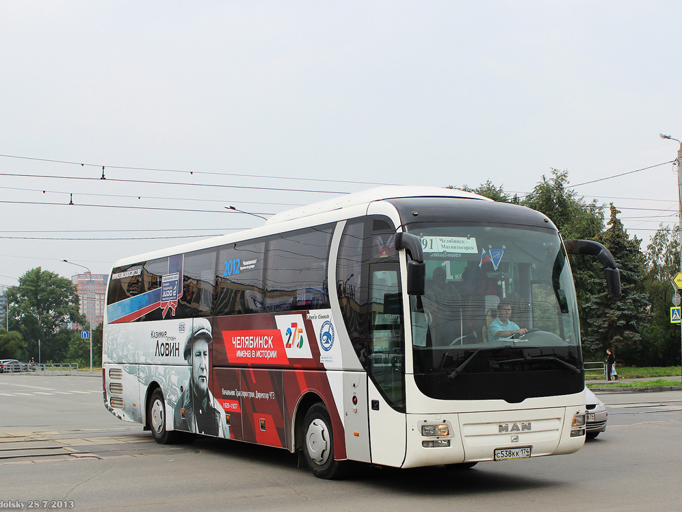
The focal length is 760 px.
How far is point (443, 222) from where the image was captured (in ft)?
27.6

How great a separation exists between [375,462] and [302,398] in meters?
1.76

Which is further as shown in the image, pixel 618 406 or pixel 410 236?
pixel 618 406

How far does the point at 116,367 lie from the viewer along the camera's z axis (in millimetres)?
15080

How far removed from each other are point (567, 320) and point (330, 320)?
8.95 ft

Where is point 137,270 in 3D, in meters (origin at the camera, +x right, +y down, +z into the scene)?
(-3.85, 0.27, 14.55)

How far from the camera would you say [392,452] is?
312 inches

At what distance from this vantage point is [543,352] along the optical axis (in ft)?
27.3

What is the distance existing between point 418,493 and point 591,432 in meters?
5.56

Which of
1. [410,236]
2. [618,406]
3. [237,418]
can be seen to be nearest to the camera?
[410,236]

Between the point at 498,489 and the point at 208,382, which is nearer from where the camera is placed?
the point at 498,489

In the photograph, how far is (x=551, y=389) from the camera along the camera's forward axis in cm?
835

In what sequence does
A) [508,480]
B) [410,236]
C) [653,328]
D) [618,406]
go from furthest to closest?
[653,328] → [618,406] → [508,480] → [410,236]

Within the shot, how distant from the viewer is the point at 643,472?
30.7 ft

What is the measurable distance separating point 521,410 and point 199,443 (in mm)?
7251

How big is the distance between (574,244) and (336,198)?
312cm

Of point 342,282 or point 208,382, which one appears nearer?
point 342,282

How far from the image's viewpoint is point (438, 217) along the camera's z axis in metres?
8.43

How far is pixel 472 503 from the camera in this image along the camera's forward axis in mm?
7646

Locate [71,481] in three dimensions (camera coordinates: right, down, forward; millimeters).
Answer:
(-3220, 2694, 9195)

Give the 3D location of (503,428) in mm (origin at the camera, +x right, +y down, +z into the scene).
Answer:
(1720, 1833, 8067)

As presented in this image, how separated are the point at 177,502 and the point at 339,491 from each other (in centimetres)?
173

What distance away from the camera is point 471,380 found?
788 cm
